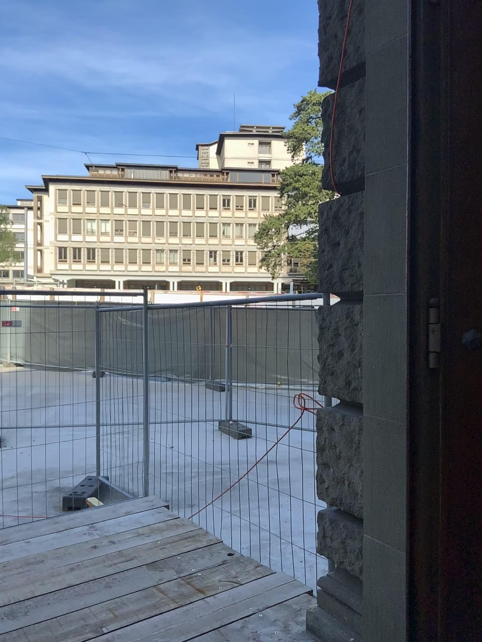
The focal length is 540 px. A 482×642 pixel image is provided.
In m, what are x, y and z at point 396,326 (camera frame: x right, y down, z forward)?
(0.62, 0.05, 2.12)

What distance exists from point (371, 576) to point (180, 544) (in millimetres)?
1779

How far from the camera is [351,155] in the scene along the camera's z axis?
2355mm

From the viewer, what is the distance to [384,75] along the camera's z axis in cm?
212

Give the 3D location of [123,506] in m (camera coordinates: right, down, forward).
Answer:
(-0.97, 1.60, 4.45)

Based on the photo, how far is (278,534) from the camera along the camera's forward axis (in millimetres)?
4418

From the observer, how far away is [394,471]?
2127mm

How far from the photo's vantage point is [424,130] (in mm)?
1792

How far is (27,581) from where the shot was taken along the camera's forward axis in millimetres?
3145

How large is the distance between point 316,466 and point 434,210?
4.70 ft

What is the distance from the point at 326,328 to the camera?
102 inches

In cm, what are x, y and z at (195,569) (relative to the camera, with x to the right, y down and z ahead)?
(-27, 157, 330)

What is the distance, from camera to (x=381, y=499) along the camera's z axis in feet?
7.22

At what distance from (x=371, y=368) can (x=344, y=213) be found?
701 mm

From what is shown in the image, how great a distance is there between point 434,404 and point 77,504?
12.8ft

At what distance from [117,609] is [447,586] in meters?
1.87

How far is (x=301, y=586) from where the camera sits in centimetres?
316

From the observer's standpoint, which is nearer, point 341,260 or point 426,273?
point 426,273

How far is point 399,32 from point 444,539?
175 centimetres
